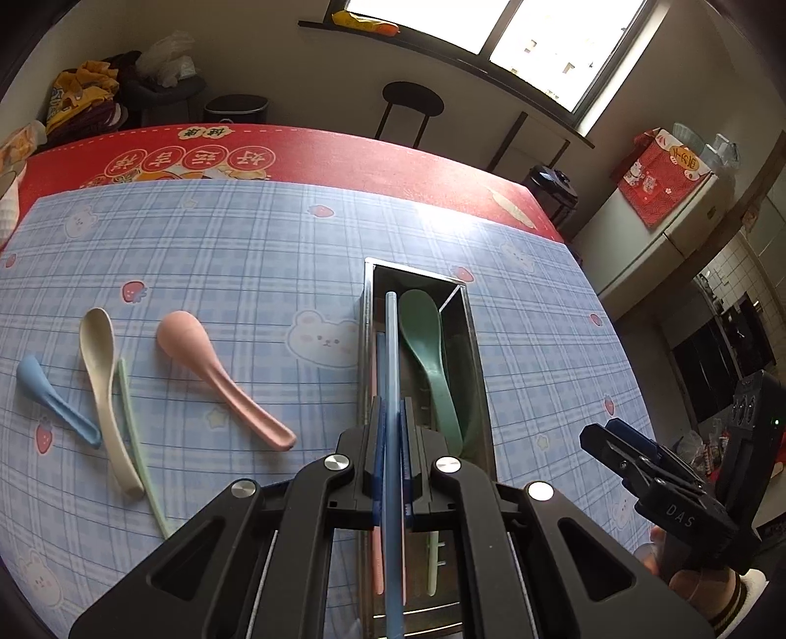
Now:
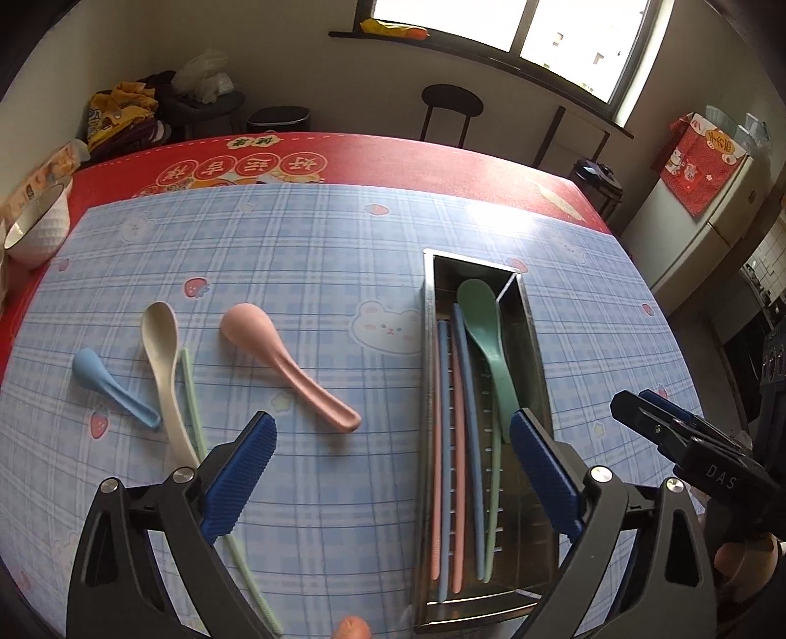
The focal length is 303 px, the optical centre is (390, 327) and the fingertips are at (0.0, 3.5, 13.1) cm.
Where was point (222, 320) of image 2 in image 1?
[158, 329]
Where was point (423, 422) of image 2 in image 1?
[359, 439]
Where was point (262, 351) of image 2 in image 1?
[195, 363]
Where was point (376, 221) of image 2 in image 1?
[319, 224]
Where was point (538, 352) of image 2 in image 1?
[480, 366]
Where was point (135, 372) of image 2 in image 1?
[75, 383]
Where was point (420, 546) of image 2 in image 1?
[362, 562]
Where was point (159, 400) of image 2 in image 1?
[98, 415]
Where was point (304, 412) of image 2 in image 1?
[239, 428]
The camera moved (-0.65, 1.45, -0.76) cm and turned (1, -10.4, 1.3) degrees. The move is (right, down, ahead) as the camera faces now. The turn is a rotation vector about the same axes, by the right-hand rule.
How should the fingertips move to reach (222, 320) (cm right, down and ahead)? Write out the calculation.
Match in image 1: (158, 329)
Lens distortion: too large to triangulate
Estimated depth ≈ 22.2 cm
Right of the camera ≈ -13.8 cm
Down from the camera ≈ -0.5 cm
From the fingertips = (right, down, depth) - fingertips = (-13.8, -0.5, 22.2) - (0.0, 3.5, 13.1) = (-13.8, -4.0, 9.1) cm
Between the fingers? no
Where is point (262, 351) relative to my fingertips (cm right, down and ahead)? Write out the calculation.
Match in image 1: (195, 363)
Lens distortion: too large to triangulate
Estimated depth ≈ 21.0 cm
Right of the camera ≈ -9.5 cm
Down from the camera ≈ 1.8 cm
From the fingertips = (right, down, depth) - fingertips = (-9.5, 1.8, 21.0) - (0.0, 3.5, 13.1) = (-9.5, -1.7, 7.9) cm
Between the fingers? no
